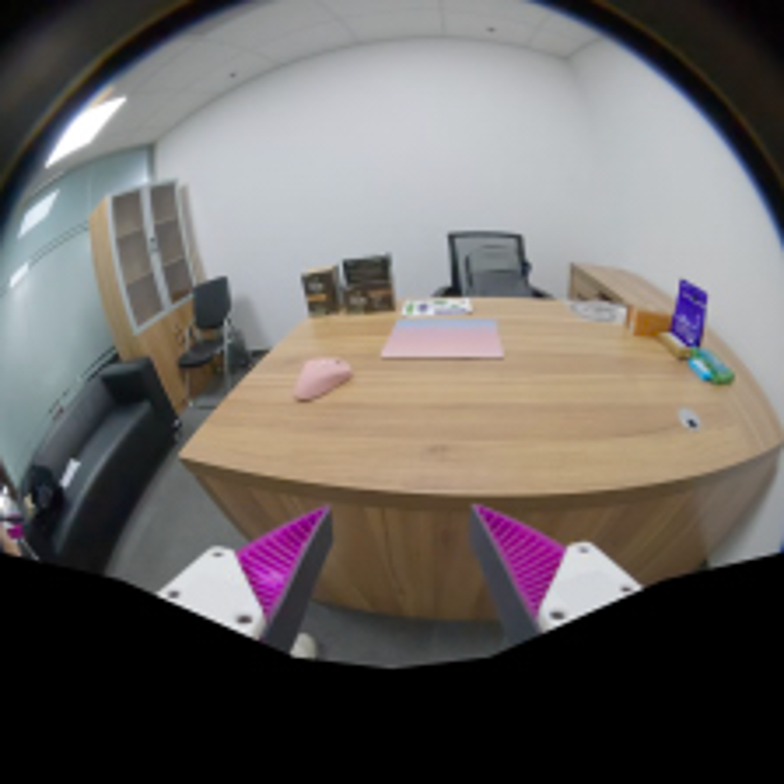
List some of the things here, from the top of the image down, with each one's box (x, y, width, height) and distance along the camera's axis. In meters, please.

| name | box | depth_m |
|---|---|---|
| black chair | [434, 231, 116, 67] | 1.408 |
| dark brown box | [343, 256, 49, 31] | 0.840 |
| dark brown box | [301, 266, 39, 49] | 0.883 |
| black chair | [178, 276, 56, 120] | 2.005 |
| dark brown box | [343, 280, 53, 35] | 0.870 |
| pink mouse pad | [382, 318, 122, 39] | 0.717 |
| pink computer mouse | [294, 357, 60, 45] | 0.559 |

